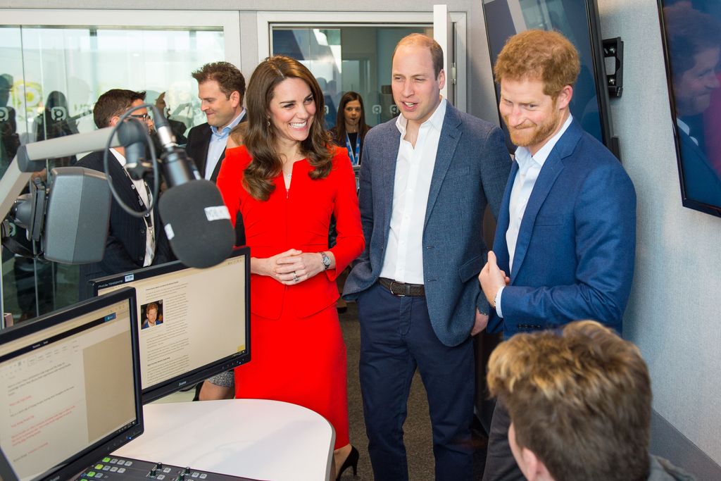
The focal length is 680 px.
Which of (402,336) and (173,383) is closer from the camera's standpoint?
(173,383)

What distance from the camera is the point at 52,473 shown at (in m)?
1.31

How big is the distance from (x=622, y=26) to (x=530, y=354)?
4.36 feet

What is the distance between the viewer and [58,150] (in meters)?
1.19

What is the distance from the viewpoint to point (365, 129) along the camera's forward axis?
16.8 ft

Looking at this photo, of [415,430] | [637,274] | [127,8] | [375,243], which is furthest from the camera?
[127,8]

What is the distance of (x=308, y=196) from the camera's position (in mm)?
2279

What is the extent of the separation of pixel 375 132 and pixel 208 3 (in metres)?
2.13

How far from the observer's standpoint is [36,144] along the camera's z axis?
1.24 meters

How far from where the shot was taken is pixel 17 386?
4.03ft

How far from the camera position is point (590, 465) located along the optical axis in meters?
1.03

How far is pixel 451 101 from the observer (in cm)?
432

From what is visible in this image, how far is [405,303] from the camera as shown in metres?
2.39

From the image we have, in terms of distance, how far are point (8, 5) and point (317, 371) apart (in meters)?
3.20

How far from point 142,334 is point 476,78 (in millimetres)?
3146

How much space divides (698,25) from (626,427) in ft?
3.10

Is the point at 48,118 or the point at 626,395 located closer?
the point at 626,395

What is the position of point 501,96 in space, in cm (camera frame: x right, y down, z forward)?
(39, -40, 189)

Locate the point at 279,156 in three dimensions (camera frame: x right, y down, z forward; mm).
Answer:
(-276, -287, 2324)

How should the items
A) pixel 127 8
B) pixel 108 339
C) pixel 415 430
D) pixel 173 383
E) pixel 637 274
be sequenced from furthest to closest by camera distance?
pixel 127 8 > pixel 415 430 > pixel 637 274 > pixel 173 383 > pixel 108 339

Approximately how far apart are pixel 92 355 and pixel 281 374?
2.97ft

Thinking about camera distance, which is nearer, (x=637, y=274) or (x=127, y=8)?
(x=637, y=274)

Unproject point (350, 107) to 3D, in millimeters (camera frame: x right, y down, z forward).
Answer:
(-70, -987, 5039)
